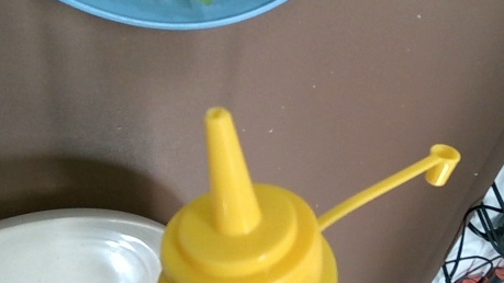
What would a ruler say the nozzle is, lengthwise? Answer in millimetres. Leave out the unit. Answer: 30
